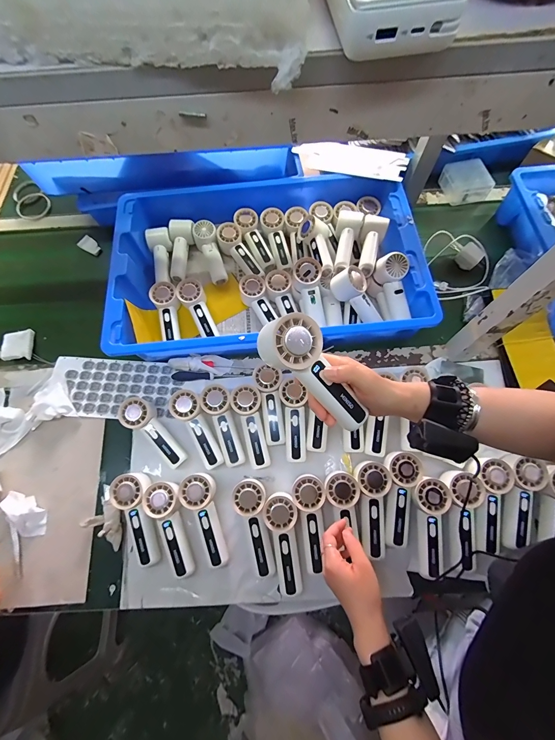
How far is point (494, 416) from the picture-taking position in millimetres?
363

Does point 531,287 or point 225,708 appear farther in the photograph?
point 225,708

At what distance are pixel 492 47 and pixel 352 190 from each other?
1.908ft

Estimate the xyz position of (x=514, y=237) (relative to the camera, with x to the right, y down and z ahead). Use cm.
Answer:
(60.1, -33.7, 78.7)

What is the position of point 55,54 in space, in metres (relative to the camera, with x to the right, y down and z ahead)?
(-0.150, -0.213, 0.209)

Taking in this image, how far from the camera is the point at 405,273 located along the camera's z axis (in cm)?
63.1

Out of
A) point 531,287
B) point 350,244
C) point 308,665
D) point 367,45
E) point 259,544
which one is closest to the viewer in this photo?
point 367,45

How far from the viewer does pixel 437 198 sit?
0.836m

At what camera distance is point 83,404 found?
65.6 cm

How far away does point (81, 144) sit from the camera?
25.7 cm

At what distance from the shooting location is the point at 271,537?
53.0 cm

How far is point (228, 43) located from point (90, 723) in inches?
74.60

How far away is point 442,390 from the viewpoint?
36.1 cm

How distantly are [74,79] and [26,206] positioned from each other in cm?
94.9

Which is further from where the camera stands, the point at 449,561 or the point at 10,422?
the point at 10,422

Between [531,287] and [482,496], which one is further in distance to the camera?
[482,496]

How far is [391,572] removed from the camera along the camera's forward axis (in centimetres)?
54.6

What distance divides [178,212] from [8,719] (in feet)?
4.535

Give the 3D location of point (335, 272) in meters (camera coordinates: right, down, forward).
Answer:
(0.127, -0.214, 0.676)

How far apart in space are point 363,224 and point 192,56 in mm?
565

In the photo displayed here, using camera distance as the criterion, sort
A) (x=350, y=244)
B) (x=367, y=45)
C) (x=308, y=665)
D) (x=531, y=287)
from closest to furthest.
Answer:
(x=367, y=45), (x=531, y=287), (x=350, y=244), (x=308, y=665)

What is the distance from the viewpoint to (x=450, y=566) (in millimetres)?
525

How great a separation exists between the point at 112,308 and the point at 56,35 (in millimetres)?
475
